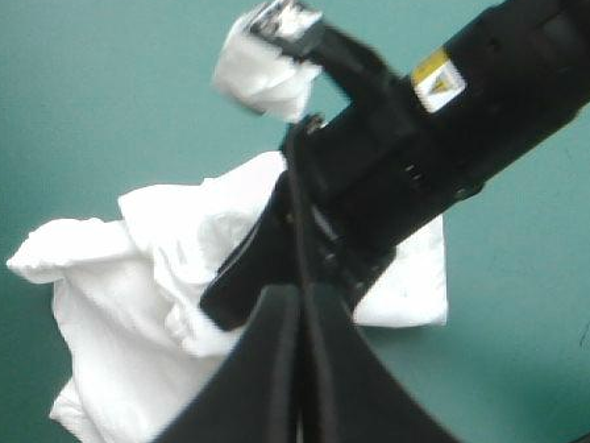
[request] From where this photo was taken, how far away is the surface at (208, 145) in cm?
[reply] 49 centimeters.
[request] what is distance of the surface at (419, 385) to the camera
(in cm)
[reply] 44 centimeters.
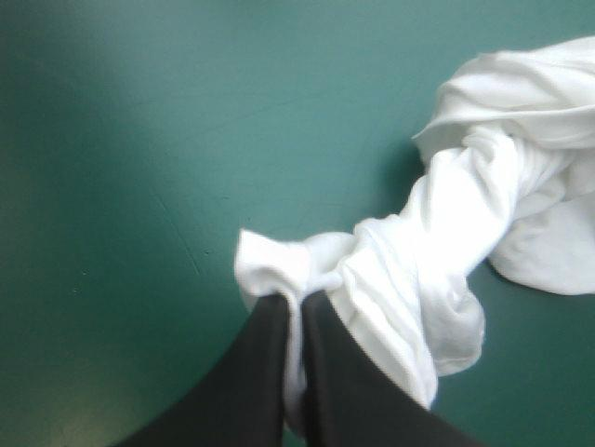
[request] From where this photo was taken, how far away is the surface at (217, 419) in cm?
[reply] 6 centimeters.
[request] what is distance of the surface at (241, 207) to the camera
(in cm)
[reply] 36 centimeters.
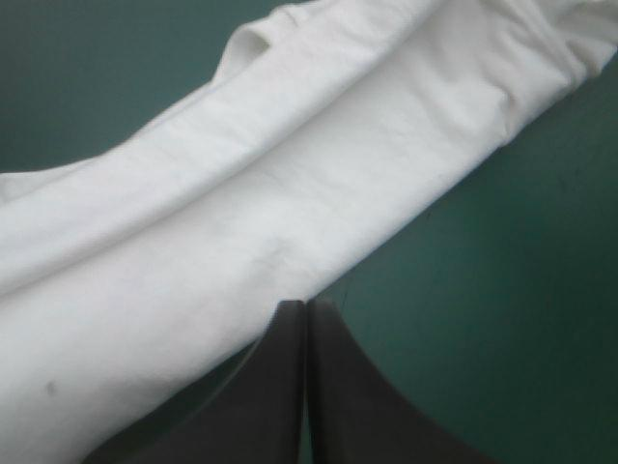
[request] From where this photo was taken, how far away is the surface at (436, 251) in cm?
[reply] 25 centimeters.
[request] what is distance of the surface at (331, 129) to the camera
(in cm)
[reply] 26 centimeters.
